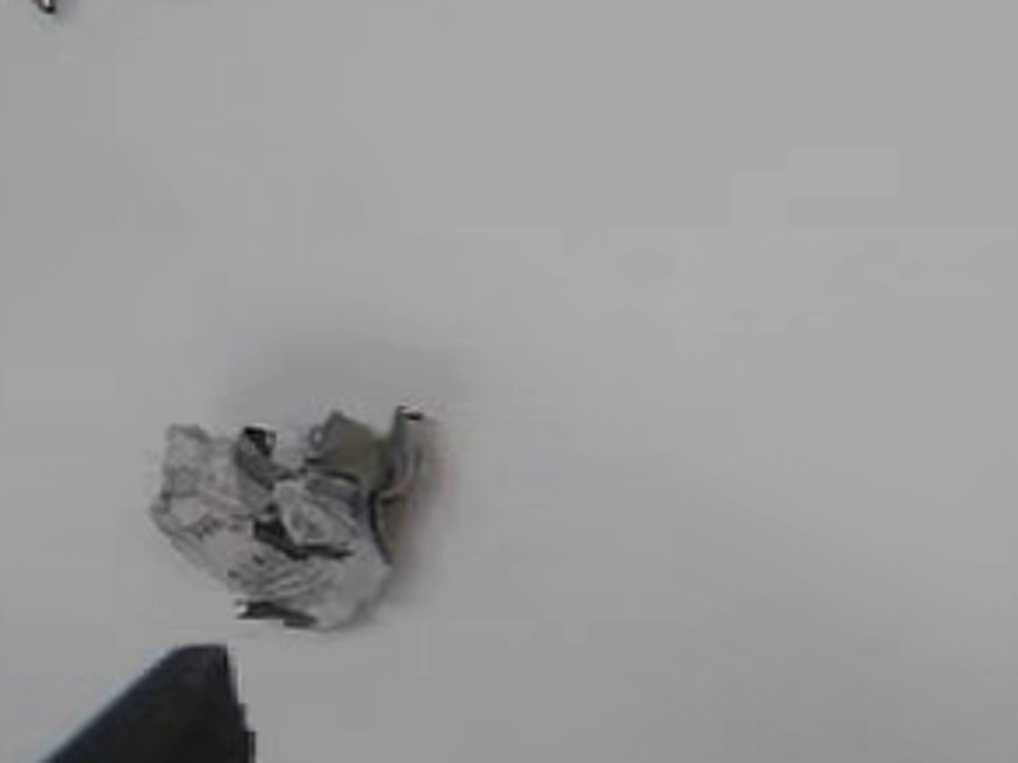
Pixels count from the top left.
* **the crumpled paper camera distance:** 31.7 cm
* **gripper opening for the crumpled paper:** 4.4 cm
